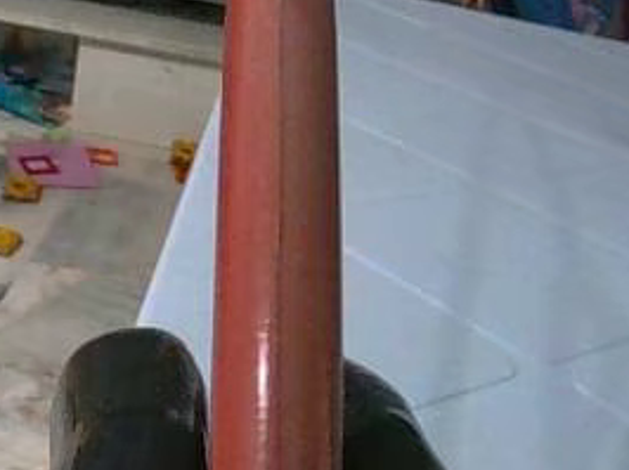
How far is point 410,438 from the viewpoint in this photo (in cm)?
7.9

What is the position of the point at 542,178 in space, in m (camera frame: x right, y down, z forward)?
(0.111, -0.027, 0.506)

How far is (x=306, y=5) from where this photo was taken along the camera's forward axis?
8.4 centimetres

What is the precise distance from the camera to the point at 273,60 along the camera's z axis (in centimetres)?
8.1

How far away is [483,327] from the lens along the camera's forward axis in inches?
13.75

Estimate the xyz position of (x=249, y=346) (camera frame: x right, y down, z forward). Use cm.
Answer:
(-0.5, 0.8, 6.9)

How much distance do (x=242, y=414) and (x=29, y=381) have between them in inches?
51.69

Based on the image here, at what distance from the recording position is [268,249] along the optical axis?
0.07m

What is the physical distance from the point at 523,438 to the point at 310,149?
0.767 ft

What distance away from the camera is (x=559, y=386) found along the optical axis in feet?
1.07

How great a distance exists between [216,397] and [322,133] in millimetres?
24

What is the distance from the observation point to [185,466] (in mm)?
70

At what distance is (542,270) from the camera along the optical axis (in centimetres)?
40.5

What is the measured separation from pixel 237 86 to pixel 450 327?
27.0 centimetres

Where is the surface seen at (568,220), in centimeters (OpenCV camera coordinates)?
(11.3, -0.5, 46.0)

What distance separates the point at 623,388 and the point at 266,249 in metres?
0.29

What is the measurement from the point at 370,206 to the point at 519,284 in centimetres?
7.1

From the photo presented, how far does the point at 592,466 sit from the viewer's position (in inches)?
11.41
